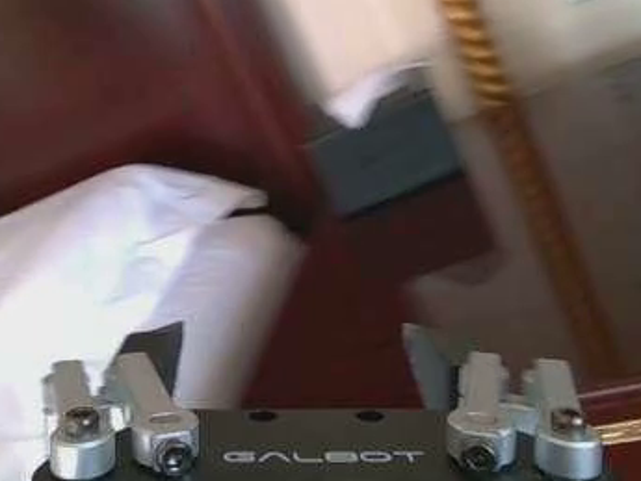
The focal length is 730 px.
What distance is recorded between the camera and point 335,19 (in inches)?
35.28

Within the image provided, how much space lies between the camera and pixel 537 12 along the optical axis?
85.0 centimetres

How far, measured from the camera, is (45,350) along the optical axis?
0.655 meters

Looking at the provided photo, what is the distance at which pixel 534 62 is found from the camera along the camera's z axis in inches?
34.71

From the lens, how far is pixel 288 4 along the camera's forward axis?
89.2cm

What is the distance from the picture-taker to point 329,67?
3.056 ft

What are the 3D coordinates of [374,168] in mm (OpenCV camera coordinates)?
(56, -77, 768)

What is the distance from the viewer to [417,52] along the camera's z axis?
2.941ft

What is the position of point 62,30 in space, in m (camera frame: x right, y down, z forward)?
(-0.315, -0.256, 0.848)

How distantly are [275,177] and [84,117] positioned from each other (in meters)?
0.258

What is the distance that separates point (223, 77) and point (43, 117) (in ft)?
0.827

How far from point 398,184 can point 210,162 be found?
0.270 m

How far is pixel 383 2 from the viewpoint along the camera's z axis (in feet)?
2.852

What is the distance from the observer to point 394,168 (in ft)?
2.506

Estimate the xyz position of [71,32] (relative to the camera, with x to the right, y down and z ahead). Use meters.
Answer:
(-0.303, -0.254, 0.849)
